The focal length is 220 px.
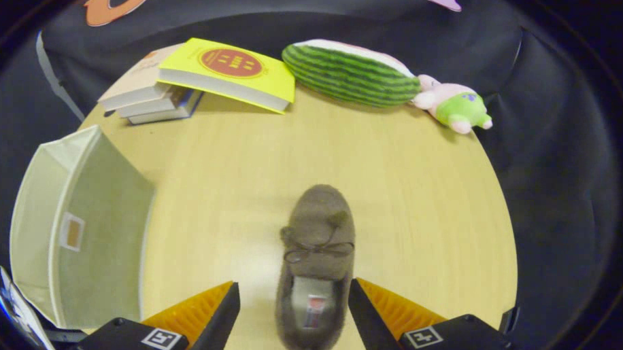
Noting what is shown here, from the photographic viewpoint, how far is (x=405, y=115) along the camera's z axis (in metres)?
0.510

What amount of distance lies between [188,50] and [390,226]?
541 millimetres

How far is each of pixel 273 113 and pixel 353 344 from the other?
0.487 meters

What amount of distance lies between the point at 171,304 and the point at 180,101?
431 millimetres

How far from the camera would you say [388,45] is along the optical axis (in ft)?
1.829

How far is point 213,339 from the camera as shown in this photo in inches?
2.69

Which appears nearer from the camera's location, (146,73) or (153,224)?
(153,224)

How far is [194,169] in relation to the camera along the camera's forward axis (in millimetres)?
332

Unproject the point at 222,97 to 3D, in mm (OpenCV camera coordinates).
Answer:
(-206, -219, 462)

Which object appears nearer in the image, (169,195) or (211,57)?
(169,195)

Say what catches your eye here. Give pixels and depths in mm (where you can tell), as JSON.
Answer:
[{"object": "yellow book", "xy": [230, 72], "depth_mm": 355}, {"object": "brown fuzzy shoe", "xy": [319, 234], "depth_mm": 206}, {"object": "pale fabric storage box", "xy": [80, 228]}, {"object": "wooden table", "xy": [428, 221], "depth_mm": 330}, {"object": "watermelon-shaped plush", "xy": [349, 72], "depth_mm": 387}]

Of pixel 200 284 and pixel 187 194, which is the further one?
pixel 187 194

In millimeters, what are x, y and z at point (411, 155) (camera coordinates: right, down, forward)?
(207, -51, 421)

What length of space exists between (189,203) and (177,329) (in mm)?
267

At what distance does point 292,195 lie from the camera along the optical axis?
12.80 inches

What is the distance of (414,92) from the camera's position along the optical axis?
434mm

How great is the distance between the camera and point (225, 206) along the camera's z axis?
0.300 m

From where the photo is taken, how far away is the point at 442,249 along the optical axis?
300mm
